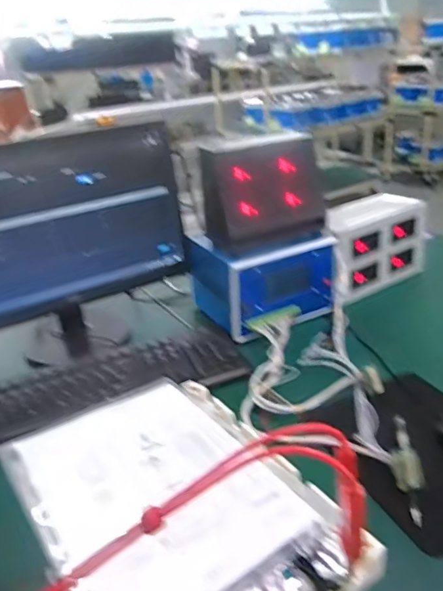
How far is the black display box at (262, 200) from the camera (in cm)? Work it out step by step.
Edges: (202, 193), (323, 193)
Physical span ≈ 20.1 cm
Apparent span = 323 - 202 = 121 px
Focal length ≈ 510 px
Distance from the camera = focal length · physical span / apparent span = 510 · 20.1 / 121 = 84.7 cm
